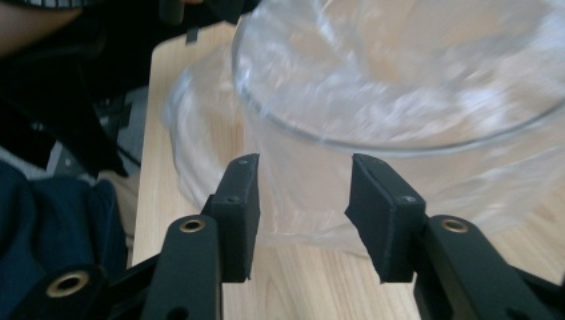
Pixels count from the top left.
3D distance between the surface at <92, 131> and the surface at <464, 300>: 53 centimetres
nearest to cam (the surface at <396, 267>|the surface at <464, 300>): The surface at <464, 300>
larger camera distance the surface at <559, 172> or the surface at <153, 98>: The surface at <153, 98>
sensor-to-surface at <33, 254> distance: 24 centimetres
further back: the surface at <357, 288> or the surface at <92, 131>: The surface at <92, 131>
